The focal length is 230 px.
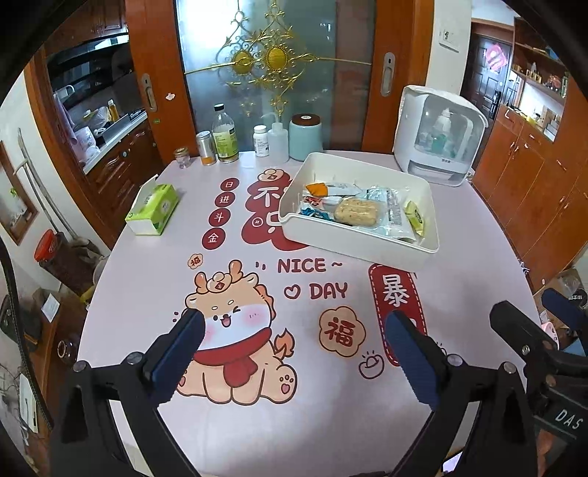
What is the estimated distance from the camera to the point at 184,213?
54.1 centimetres

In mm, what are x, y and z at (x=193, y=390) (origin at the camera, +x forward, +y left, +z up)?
(287, 159, -229)

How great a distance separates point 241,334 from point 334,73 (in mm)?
753

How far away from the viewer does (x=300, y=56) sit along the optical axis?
19.49 inches

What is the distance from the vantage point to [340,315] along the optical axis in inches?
14.66

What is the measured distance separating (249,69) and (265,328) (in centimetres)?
71.7

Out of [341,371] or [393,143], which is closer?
[341,371]

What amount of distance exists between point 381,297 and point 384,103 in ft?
2.044

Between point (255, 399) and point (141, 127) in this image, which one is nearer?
point (255, 399)

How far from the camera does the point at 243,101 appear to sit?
627 mm

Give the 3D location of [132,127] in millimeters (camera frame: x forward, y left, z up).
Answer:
(1193, 1199, 906)

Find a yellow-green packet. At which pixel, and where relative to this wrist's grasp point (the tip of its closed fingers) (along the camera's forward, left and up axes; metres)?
(415, 216), offset (0.291, -0.258, 0.103)

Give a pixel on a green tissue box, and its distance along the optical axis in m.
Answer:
(152,208), 0.459 m

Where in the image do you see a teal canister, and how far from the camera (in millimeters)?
[305, 137], 606 millimeters

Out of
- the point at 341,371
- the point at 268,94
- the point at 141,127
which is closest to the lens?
the point at 341,371

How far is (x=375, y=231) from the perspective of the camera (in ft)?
1.378

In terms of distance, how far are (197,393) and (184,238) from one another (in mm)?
340

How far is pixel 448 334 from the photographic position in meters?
0.330

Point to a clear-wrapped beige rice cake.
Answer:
[356,210]

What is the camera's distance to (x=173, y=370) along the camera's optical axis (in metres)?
0.072

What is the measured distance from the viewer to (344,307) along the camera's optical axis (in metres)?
0.380

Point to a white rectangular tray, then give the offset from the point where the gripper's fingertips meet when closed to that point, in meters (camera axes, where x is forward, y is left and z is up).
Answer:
(367, 249), offset (0.274, -0.140, 0.033)

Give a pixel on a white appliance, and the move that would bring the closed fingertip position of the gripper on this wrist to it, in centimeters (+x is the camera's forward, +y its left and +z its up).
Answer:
(439, 133), offset (36.9, -43.4, 37.5)
